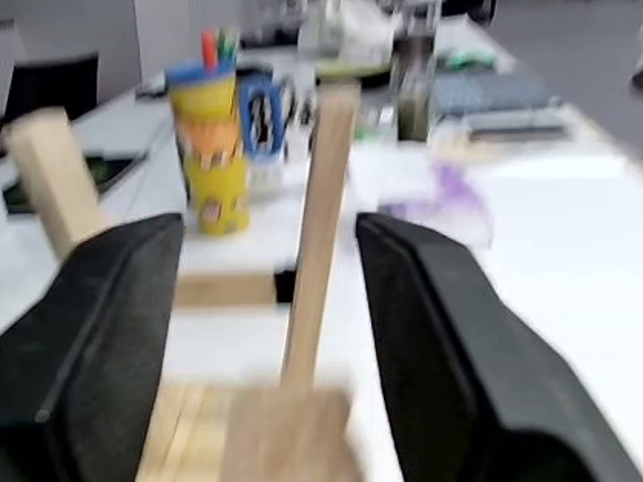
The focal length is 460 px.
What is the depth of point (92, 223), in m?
0.250
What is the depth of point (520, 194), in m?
0.588
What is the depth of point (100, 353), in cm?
6.0
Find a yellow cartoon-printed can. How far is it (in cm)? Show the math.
Position in the image: (203, 95)
Endpoints: (199, 64), (220, 233)
Size in the image = √((220 - 199)² + (233 - 64)²) = 170 px
Physical size ≈ 20.5 cm
Depth = focal length × physical size / size in the image = 460 × 20.5 / 170 = 55.5 cm
